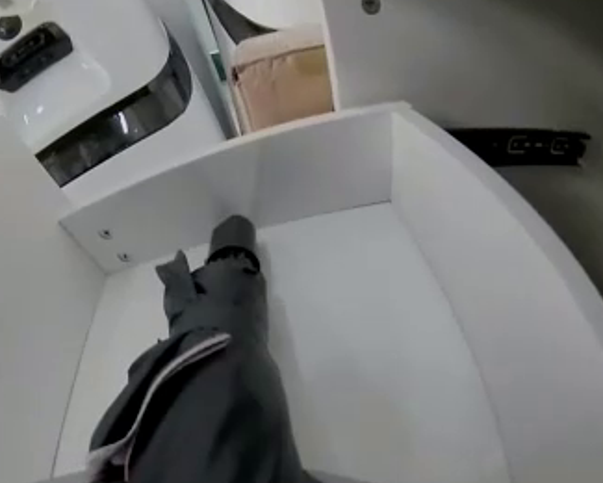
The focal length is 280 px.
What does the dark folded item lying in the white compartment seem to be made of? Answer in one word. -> Fabric
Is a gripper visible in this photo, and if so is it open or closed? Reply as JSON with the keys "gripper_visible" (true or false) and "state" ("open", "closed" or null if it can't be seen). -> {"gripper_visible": false, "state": null}
For this photo, is the spot at pixel [145, 409] or the drawer at [418, 342] closer to the camera? -> The spot at pixel [145, 409].
The spot at pixel [115, 361] or the spot at pixel [375, 95]: which one is farther away from the camera? -> The spot at pixel [375, 95].
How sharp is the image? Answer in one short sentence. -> The image is somewhat soft and lacks fine detail.
Would you say the spot at pixel [88, 333] sits under 34 centimeters away from the camera? -> Yes.
